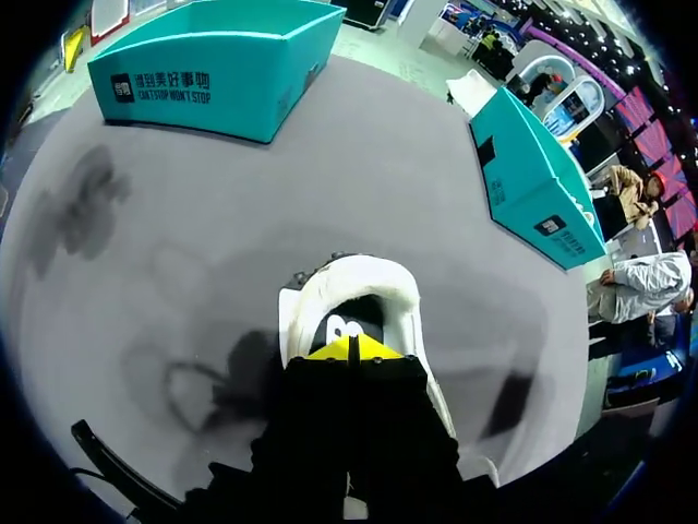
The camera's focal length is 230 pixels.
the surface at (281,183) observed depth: 9.4 inches.
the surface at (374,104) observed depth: 13.9 inches.
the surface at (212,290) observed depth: 7.0 inches.
